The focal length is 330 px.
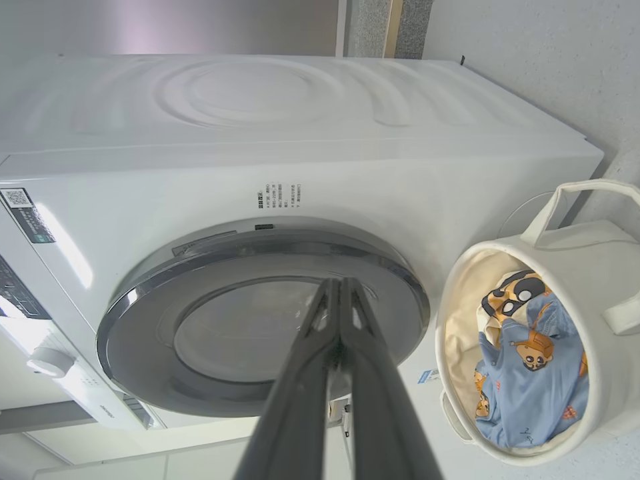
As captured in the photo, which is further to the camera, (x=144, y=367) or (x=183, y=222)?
(x=144, y=367)

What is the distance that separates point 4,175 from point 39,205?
0.036 m

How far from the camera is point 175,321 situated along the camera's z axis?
1.426 feet

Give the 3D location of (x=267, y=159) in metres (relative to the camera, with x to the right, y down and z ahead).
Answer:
(-0.055, -0.083, 0.342)

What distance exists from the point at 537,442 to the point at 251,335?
408 mm

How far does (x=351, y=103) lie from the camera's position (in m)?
0.476

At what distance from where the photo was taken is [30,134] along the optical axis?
0.367 m

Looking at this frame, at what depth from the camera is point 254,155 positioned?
34.6cm

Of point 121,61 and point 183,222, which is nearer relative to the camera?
point 183,222

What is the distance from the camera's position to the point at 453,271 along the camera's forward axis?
0.455 metres

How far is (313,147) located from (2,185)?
0.296 meters

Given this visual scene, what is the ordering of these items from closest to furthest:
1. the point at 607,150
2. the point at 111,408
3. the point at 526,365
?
the point at 526,365 < the point at 607,150 < the point at 111,408

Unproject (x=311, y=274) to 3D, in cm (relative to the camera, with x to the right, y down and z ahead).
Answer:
(-1.2, 4.2, 40.9)

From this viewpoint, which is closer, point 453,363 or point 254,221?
point 254,221

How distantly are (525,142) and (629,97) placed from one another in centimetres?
17.1

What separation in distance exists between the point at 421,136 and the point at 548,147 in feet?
0.532

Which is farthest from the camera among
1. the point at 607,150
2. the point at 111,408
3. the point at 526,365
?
the point at 111,408

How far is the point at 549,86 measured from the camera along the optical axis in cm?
53.6

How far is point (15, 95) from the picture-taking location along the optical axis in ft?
1.485

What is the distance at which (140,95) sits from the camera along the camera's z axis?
469 mm

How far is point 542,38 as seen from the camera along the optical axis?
545 mm

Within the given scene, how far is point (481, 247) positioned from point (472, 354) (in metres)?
0.213

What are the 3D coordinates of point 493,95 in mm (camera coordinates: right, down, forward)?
(293, -245, 533)
